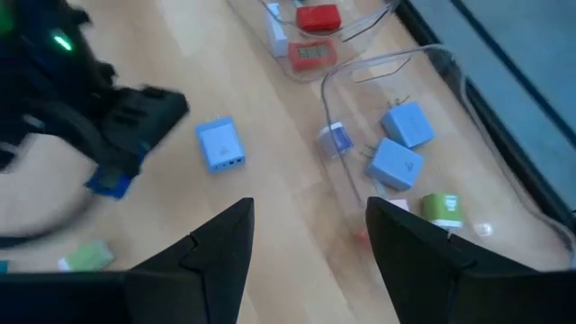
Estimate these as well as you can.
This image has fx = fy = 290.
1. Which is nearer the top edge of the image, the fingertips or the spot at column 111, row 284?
the fingertips
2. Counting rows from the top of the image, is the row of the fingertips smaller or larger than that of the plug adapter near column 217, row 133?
larger
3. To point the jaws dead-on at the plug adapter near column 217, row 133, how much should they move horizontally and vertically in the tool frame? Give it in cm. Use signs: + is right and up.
(-9, -4)
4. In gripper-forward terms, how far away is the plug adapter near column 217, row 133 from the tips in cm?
24
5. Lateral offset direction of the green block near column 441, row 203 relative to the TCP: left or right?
right
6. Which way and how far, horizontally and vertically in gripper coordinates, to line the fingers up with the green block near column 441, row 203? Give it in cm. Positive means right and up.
(17, -11)
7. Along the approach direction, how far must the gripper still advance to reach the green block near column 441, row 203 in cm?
20
